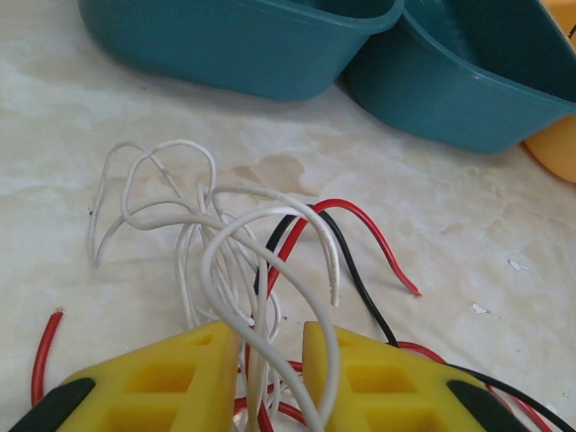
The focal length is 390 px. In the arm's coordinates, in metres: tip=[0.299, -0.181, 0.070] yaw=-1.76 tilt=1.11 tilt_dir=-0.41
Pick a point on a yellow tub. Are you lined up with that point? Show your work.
Yellow tub: at (561, 147)
Spot straight below the gripper: (203, 378)
Offset right in the picture ≈ 0.243 m
Offset up in the picture ≈ 0.169 m
Picture right, in the arm's axes = (cos(yaw), sin(yaw)) = (cos(-1.76), sin(-1.76)) = (-0.188, -0.982)
Picture up, in the arm's axes = (-sin(yaw), cos(yaw)) = (0.982, -0.188)
Move = offset right × picture right + offset up × picture up = 0.243 × (-0.188, -0.982) + 0.169 × (0.982, -0.188) = (0.120, -0.270) m
Goal = tip + move = (0.299, -0.181) + (0.120, -0.270) = (0.419, -0.451) m
Distance to move = √(0.120² + (-0.270)²) = 0.295 m
Lined up (within 0.02 m)? 0.295 ≥ 0.02, so no
